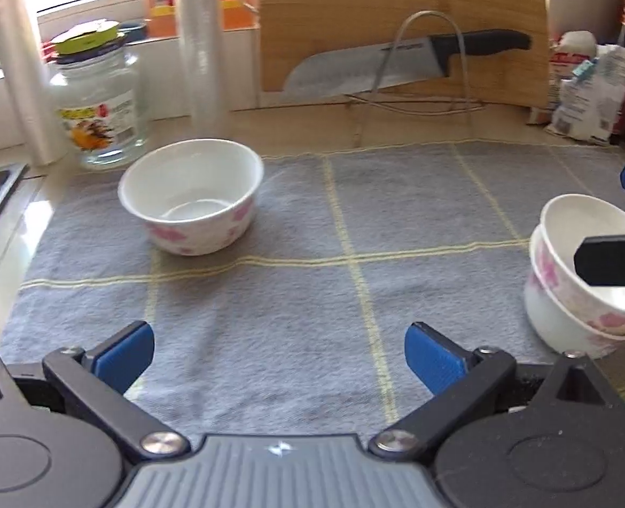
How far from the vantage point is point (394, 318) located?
0.260m

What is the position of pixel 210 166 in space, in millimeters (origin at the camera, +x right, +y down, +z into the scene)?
(-86, -74, 326)

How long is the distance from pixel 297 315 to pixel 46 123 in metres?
0.375

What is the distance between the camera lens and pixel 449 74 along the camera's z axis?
392 millimetres

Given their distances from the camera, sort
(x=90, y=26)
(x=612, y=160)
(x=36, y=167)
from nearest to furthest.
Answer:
1. (x=90, y=26)
2. (x=36, y=167)
3. (x=612, y=160)

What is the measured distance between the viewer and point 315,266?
0.293 m

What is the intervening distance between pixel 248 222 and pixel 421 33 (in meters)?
0.282

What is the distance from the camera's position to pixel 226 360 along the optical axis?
0.766 feet

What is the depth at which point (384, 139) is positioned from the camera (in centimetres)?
43.2

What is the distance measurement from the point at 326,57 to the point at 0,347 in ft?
1.306

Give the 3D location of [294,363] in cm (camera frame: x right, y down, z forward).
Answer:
(-1.0, 6.6, 23.4)

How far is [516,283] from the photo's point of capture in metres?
0.281

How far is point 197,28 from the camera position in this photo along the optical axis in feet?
1.104

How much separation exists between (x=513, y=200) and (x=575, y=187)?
10.8cm

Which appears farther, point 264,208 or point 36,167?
point 36,167

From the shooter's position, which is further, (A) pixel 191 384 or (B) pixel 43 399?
(A) pixel 191 384

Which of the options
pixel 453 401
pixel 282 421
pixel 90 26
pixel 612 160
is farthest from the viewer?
pixel 612 160

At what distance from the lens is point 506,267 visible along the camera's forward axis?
293mm

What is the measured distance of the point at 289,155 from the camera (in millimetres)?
394

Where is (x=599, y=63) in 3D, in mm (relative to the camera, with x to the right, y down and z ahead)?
(403, -249, 396)

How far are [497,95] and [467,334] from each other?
0.309 m

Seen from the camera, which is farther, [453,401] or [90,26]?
[90,26]

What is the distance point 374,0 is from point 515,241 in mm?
284
